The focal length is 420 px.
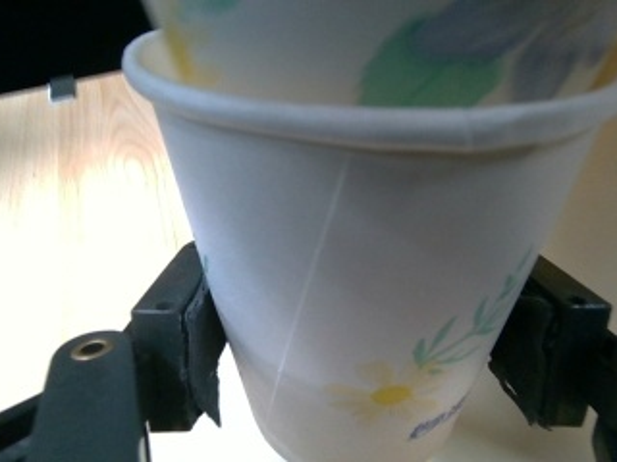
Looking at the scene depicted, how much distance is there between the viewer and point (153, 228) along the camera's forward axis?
224mm

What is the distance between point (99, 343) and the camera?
0.066m

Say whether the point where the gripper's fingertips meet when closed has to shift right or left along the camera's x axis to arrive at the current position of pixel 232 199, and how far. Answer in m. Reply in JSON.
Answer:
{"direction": "left", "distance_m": 0.020}

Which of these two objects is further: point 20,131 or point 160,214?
point 20,131

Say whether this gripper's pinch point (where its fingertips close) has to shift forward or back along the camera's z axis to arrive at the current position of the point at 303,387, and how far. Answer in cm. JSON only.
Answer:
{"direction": "back", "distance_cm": 4.4}

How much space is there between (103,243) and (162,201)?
0.041 meters

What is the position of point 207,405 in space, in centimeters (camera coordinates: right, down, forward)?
(-1.8, 3.2, 7.6)

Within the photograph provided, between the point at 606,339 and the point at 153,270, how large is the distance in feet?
0.597

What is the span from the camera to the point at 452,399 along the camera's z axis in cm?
7.3

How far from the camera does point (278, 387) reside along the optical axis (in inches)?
2.84

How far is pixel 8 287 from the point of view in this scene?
19.8 centimetres

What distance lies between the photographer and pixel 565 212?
215 millimetres

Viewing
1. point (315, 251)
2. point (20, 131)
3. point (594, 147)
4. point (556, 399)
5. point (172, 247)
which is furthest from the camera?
point (20, 131)

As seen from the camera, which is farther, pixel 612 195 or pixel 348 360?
pixel 612 195

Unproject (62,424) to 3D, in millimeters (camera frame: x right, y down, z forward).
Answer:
(-30, 24, 52)

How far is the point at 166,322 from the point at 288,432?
33 mm

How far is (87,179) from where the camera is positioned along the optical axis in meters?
0.261

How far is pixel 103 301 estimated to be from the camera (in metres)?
0.189

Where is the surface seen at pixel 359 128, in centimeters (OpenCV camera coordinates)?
(0.5, -0.9, 3.8)

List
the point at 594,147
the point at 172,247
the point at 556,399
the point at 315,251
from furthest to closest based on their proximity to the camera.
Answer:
the point at 594,147 > the point at 172,247 > the point at 556,399 > the point at 315,251

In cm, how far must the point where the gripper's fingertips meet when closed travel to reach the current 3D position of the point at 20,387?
13.9

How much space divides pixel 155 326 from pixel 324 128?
4.7 centimetres

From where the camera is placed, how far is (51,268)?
20.6cm

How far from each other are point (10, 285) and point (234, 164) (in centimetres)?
20.6

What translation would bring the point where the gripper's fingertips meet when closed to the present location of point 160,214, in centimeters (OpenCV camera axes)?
(-9.2, -1.8, 12.0)

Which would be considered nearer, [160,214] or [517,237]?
[517,237]
